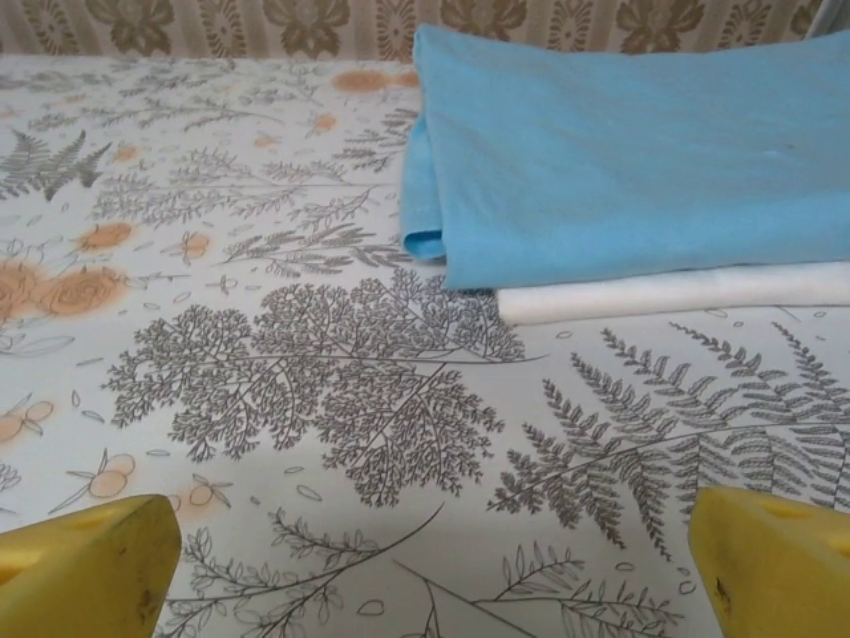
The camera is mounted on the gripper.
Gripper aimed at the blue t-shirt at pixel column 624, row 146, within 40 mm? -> No.
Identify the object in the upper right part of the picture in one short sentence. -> It is a folded piece of light blue fabric.
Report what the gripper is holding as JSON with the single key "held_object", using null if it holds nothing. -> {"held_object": null}
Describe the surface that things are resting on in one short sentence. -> It is a flat white surface printed with dark fern and leaf sketches and some orange flowers.
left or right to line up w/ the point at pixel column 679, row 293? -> Pretty sure it's right.
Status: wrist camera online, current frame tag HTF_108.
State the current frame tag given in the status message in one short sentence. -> The current frame tag is HTF_108.
